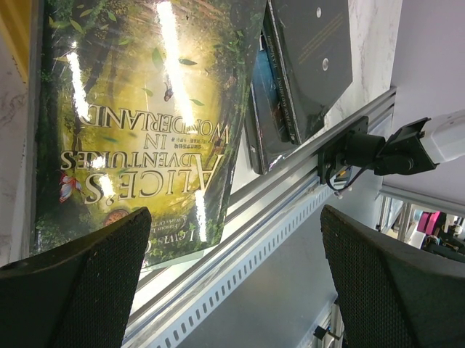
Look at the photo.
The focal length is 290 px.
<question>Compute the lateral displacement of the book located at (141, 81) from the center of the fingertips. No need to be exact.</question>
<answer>left by 5 cm</answer>
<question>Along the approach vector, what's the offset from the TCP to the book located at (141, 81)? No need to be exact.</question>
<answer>roughly 7 cm</answer>
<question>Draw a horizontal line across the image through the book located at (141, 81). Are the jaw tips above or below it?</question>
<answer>below</answer>
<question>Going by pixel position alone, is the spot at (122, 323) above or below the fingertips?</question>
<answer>below</answer>
